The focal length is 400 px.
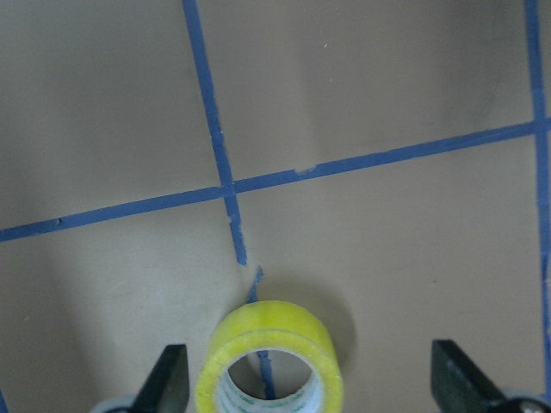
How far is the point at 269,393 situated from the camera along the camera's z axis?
0.35 metres

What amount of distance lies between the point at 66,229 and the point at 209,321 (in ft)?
0.45

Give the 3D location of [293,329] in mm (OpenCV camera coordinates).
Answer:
(12, 89, 291)

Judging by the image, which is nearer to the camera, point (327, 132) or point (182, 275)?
point (327, 132)

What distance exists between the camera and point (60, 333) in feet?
1.11

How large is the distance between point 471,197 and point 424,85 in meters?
0.10

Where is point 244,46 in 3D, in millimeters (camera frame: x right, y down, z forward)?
(-24, -118, 291)

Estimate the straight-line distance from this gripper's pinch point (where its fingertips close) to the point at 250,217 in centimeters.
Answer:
16.8

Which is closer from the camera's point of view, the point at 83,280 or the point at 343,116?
the point at 343,116

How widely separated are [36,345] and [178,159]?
205mm

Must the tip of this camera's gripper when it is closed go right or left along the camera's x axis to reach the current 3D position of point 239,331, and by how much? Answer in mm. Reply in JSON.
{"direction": "left", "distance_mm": 39}

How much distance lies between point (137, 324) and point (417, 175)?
26.0cm

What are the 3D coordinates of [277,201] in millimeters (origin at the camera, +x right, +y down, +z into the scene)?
(1, -5, 315)

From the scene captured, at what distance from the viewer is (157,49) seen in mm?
292

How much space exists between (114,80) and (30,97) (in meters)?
0.07

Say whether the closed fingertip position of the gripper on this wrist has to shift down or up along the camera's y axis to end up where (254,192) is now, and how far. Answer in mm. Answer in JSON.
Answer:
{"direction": "up", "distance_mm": 70}

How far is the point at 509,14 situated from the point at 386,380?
30.6cm

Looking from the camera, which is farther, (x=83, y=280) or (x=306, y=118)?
(x=83, y=280)

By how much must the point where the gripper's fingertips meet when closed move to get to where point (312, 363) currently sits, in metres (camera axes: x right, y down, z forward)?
(0.014, 0.056, 0.131)

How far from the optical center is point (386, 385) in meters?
0.35

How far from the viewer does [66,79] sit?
0.972 feet

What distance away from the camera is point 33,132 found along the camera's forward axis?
30.4 cm

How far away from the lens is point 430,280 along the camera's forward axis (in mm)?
329

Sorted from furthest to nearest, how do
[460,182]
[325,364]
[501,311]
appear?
[501,311], [460,182], [325,364]

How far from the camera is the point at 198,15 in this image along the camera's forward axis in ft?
0.94

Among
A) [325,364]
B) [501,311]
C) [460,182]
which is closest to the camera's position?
[325,364]

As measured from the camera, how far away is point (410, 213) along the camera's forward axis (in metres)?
0.32
